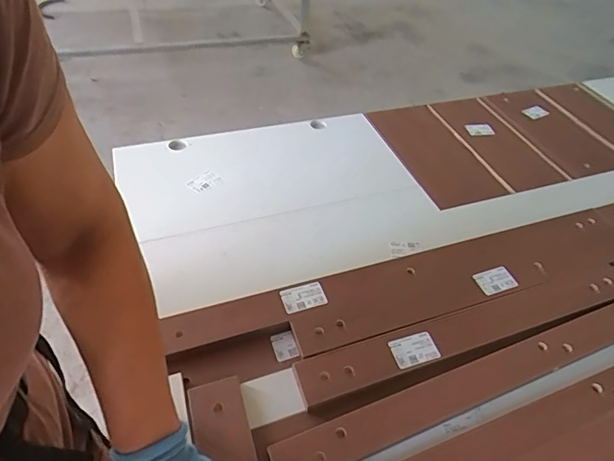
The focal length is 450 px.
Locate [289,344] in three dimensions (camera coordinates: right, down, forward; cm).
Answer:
(-2.3, 15.4, 61.2)

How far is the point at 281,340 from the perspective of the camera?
614 mm

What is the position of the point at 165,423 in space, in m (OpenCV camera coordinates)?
(-0.123, 0.169, 0.406)

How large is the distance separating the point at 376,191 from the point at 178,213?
0.42m

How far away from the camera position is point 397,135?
43.68 inches

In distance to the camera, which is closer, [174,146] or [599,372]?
[599,372]

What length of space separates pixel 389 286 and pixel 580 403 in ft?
0.94

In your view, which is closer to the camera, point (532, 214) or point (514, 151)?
point (532, 214)

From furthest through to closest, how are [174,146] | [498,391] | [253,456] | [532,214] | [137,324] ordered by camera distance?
[174,146] > [532,214] > [498,391] > [253,456] > [137,324]

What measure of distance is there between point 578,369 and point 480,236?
261 mm

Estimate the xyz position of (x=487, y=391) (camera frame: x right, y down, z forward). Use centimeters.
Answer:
(23.2, 20.7, 56.2)

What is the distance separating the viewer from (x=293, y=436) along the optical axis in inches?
20.28

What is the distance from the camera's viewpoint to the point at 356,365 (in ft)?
1.89

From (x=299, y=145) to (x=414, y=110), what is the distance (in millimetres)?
336

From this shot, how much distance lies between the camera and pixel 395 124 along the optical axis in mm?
1126

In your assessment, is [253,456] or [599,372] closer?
[253,456]

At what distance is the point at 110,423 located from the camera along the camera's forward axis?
40.2 cm

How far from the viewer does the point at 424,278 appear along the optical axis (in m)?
0.69

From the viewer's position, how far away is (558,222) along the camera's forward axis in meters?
0.80

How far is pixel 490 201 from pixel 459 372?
15.29 inches

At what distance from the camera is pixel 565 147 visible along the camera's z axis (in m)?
0.99

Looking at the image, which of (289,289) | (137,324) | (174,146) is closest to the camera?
(137,324)

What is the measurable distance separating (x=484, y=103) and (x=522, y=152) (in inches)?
8.33
